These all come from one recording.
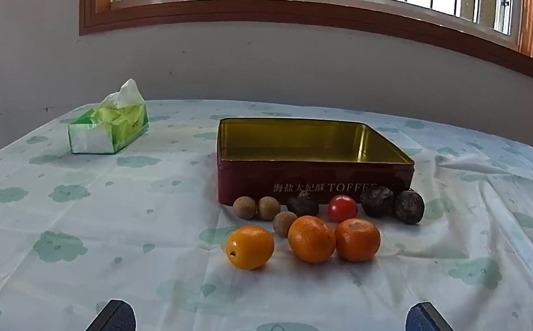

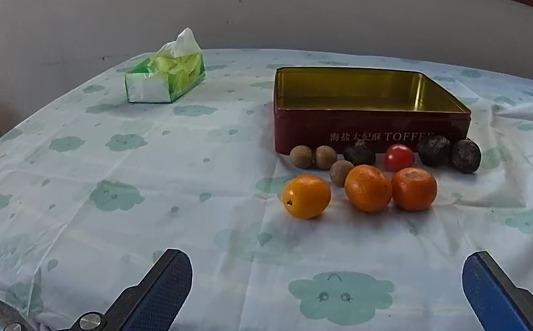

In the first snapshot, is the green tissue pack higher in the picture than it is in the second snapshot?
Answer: no
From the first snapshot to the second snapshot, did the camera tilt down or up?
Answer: down
